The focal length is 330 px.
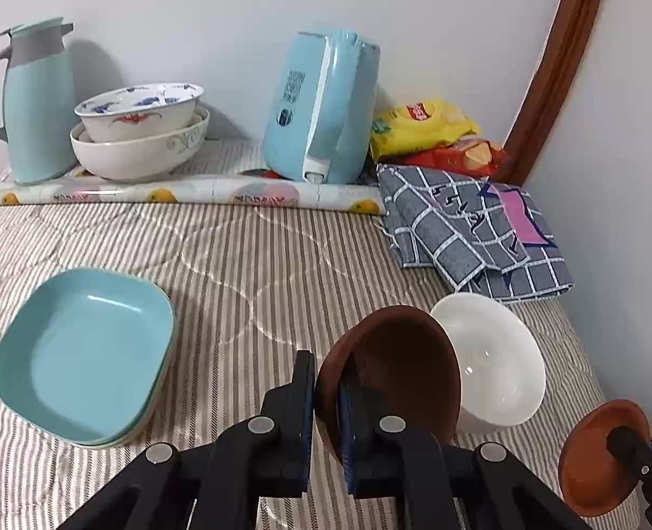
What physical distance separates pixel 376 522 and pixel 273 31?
0.586m

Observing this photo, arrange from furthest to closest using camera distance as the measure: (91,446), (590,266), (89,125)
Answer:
(590,266), (89,125), (91,446)

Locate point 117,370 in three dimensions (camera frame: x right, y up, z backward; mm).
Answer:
(-159, -79, -204)

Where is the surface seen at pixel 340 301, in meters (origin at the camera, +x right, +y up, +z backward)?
(0.014, -0.035, -0.311)

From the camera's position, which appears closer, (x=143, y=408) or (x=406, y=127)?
(x=143, y=408)

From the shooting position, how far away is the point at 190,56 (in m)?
0.398

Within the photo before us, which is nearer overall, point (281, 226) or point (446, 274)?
point (446, 274)

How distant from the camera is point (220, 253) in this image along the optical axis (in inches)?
12.66

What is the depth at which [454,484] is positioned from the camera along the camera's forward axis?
59 millimetres

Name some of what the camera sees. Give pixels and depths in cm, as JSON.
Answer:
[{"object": "dark brown bowl", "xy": [398, 366], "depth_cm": 13.2}]

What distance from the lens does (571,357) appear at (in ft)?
1.072

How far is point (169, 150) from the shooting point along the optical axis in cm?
33.0

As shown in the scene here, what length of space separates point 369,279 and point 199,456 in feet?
0.942

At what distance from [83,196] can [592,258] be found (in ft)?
2.551

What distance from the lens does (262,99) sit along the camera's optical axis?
0.476 m

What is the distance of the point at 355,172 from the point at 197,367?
32.2 cm

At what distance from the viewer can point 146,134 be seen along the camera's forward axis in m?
0.315

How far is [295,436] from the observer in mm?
72
